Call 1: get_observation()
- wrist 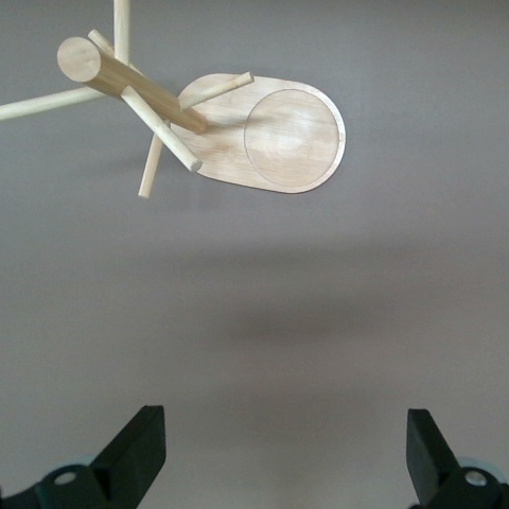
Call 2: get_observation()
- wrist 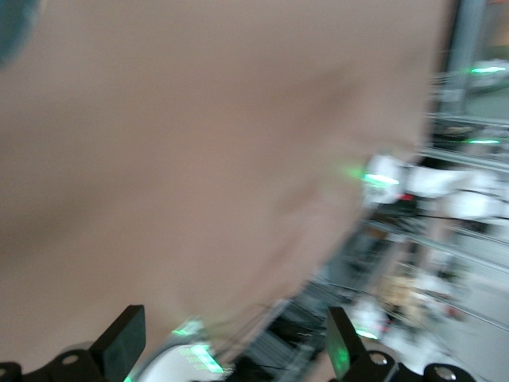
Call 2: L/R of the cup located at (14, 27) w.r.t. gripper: left
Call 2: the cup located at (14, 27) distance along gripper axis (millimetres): 185
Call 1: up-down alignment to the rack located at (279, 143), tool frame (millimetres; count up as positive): 174
